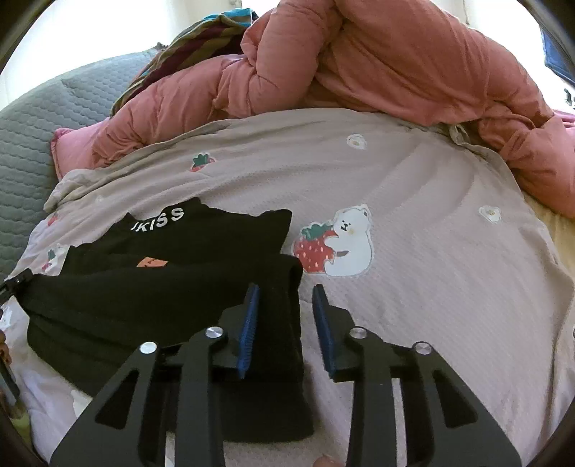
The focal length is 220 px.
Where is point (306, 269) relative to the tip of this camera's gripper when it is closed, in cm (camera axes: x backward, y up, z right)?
(-6.9, 0.6, 1.8)

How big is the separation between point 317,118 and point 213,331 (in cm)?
42.4

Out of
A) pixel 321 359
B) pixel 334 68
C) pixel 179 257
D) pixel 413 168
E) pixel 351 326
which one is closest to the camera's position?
pixel 351 326

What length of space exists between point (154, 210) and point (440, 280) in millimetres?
385

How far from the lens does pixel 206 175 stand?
0.337m

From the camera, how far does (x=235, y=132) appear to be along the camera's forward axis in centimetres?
41.6

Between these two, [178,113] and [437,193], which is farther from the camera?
[178,113]

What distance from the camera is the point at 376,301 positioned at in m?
0.165

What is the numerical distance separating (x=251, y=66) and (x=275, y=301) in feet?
1.540

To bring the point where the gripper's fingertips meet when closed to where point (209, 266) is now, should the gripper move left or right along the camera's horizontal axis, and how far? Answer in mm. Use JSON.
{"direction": "left", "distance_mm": 56}

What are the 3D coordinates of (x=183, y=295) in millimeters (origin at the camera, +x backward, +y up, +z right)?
(-139, -42, -72)

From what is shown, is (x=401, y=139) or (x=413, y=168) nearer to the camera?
(x=413, y=168)

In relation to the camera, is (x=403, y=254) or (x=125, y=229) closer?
(x=403, y=254)

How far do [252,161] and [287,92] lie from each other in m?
0.181

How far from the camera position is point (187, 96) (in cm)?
39.3

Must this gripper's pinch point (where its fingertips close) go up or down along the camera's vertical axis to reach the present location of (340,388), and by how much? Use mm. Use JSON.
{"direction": "down", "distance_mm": 66}

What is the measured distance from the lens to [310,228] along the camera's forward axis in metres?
0.238

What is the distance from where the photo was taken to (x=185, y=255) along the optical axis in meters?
0.218

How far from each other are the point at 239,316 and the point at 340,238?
0.148 m

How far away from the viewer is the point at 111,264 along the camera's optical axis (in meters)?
0.218

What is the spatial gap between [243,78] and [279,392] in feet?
1.638

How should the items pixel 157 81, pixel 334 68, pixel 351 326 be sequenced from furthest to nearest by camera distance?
pixel 157 81, pixel 334 68, pixel 351 326

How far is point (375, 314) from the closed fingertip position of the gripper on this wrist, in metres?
0.079

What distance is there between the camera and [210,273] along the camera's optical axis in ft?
0.474

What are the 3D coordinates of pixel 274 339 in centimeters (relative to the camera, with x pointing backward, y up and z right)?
(-11.3, -5.7, -0.6)

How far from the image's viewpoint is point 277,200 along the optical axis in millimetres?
271

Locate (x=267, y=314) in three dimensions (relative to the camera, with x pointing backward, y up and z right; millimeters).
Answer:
(-121, -45, -10)
